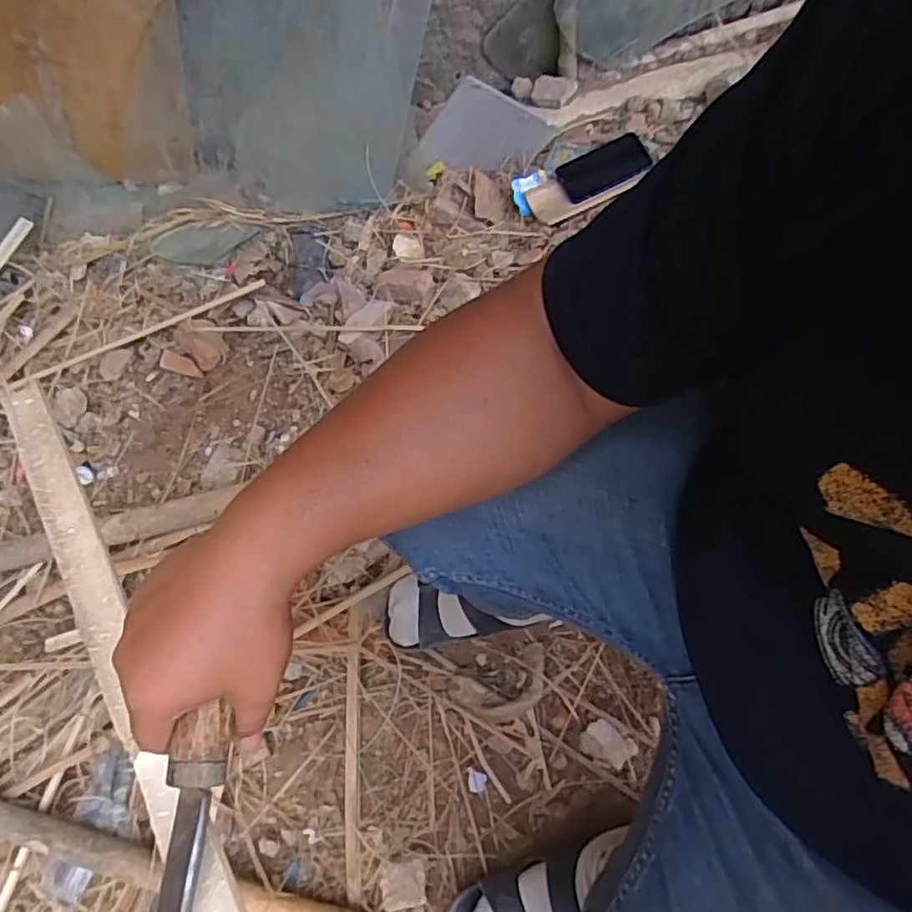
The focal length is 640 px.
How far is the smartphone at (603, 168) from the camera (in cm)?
103.2
